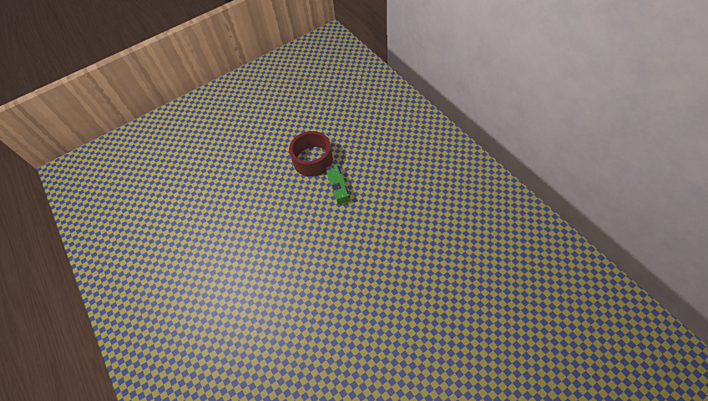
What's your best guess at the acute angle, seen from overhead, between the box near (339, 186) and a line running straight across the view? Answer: 72 degrees
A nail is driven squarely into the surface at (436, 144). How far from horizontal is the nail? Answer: 90 degrees
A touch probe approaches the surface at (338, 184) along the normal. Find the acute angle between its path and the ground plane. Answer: 90 degrees
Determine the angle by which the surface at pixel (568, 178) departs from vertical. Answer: 0 degrees
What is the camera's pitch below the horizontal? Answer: 58 degrees
